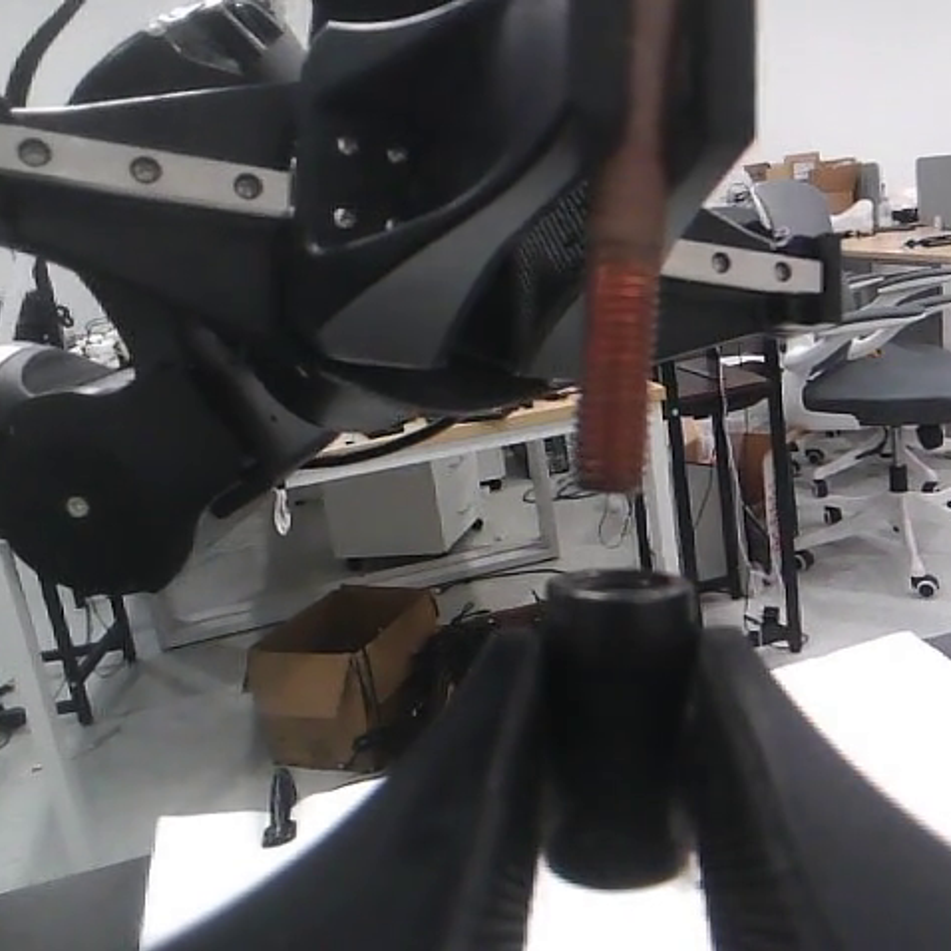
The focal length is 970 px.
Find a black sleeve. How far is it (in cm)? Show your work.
Location: (619, 766)
Edges: (622, 570), (622, 888)
Span in the image = 888 − 570 = 318 px
Physical span ≈ 3.4 cm
Depth = focal length × physical span / span in the image = 970 × 3.4 / 318 = 10.4 cm
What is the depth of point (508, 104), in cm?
12.9
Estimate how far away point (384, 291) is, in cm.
14.8
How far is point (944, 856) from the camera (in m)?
0.07
